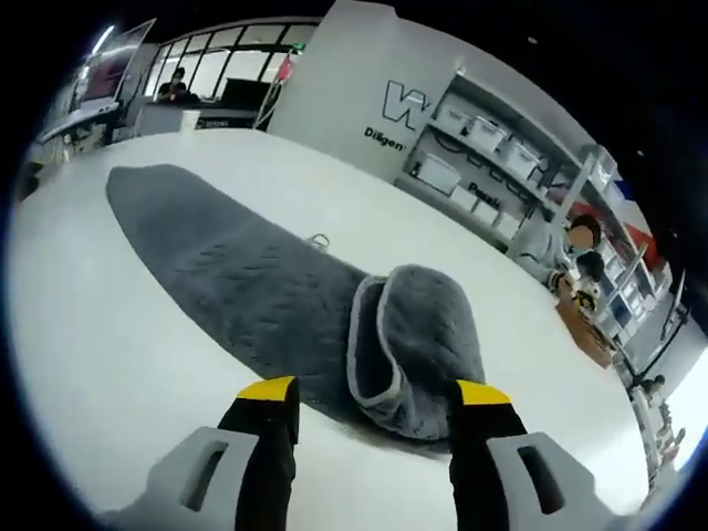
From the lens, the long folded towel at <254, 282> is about 0.196m away.
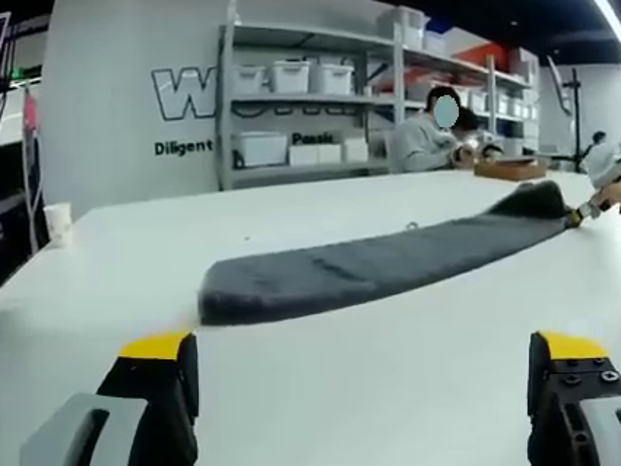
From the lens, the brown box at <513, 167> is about 1.106m away.
